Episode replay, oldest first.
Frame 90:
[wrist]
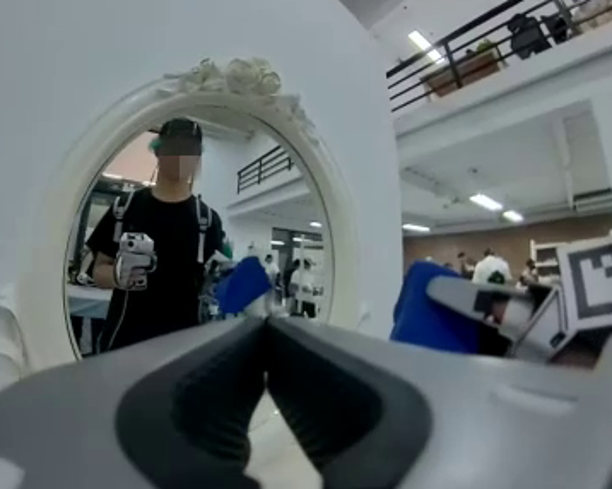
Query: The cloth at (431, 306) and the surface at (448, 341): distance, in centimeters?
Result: 3.9 cm.
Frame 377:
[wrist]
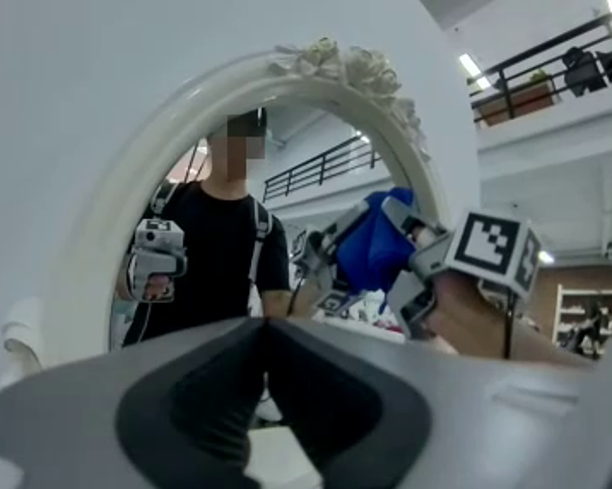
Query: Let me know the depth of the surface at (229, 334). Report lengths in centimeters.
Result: 9.6 cm.
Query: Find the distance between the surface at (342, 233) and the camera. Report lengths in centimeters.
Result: 39.7 cm.
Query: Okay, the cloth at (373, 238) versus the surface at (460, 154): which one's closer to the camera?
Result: The cloth at (373, 238).
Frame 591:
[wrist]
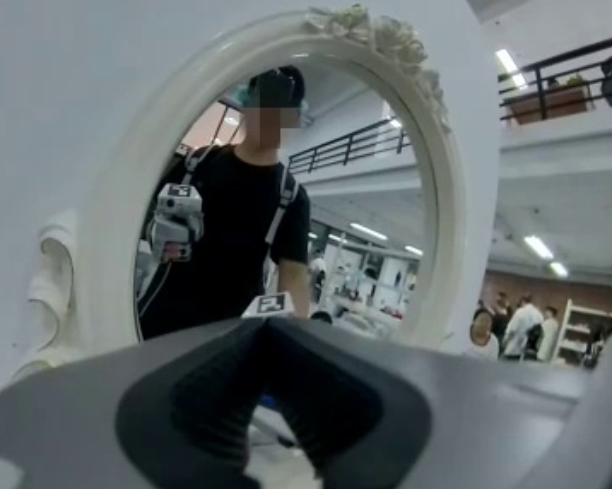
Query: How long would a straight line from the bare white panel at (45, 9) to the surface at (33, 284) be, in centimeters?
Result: 29.0 cm.
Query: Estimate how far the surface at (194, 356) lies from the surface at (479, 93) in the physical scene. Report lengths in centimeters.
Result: 79.7 cm.
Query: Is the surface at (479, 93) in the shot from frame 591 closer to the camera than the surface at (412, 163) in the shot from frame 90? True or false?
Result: True.
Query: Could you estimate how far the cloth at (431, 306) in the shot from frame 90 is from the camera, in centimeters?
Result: 25.5 cm.
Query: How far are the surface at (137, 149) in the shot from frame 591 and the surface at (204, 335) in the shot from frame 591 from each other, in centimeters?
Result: 18.8 cm.
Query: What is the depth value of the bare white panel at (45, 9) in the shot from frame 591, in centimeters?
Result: 10.9 cm.
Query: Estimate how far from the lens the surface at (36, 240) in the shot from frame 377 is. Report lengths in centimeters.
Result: 14.6 cm.
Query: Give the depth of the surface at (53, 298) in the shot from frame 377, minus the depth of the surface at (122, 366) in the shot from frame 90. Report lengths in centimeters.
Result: 8.8 cm.
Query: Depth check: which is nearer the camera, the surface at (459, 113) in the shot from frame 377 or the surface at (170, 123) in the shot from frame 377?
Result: The surface at (170, 123) in the shot from frame 377.
